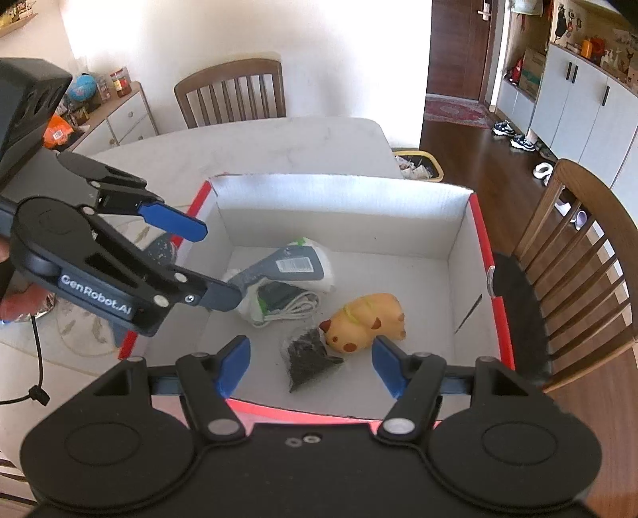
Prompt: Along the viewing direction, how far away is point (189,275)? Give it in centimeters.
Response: 14.4 centimeters

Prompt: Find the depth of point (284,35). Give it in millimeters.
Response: 888 millimeters

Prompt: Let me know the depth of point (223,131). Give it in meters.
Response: 0.583 meters

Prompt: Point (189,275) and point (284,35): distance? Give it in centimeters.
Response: 119.0 centimeters

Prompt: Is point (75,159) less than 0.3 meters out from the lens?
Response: Yes

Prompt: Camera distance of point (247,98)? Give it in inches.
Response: 42.7 inches

